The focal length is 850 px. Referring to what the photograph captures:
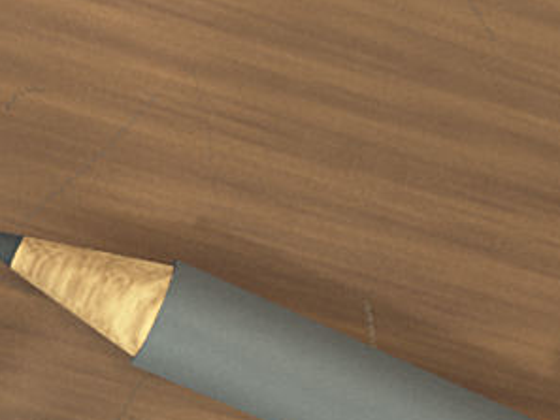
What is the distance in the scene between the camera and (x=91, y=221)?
0.135 metres

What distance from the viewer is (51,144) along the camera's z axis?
0.431 ft

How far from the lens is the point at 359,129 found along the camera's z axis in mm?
136

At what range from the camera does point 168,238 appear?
13.7 cm

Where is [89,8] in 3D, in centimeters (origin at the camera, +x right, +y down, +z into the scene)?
(-2.9, -3.0, 12.8)

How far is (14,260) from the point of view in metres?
0.123

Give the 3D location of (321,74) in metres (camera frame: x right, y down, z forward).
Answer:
(0.006, -0.021, 0.134)

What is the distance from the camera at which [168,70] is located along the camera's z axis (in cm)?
13.1

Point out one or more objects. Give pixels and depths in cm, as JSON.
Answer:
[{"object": "marker", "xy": [312, 379], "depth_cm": 12.6}]

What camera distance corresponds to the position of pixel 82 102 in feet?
0.428

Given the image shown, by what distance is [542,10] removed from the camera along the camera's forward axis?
136 mm
